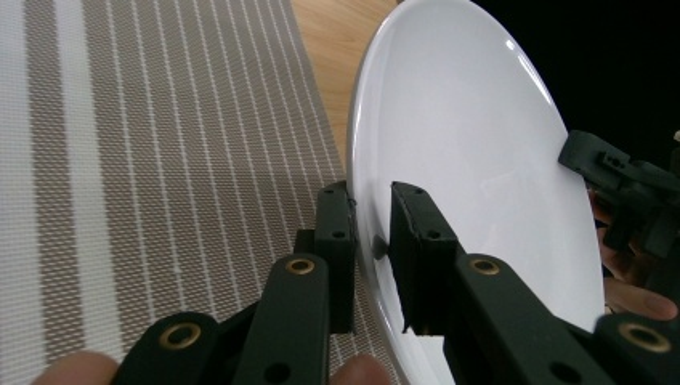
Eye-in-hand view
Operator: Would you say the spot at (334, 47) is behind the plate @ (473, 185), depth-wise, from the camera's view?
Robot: Yes.
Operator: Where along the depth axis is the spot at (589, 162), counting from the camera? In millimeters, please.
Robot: 219 mm.
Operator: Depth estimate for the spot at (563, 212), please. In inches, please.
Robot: 8.4 in.
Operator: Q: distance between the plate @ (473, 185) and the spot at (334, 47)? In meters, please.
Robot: 0.197 m.
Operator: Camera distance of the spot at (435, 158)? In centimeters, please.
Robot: 17.9 cm.
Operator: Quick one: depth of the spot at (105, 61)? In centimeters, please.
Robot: 17.3 cm.
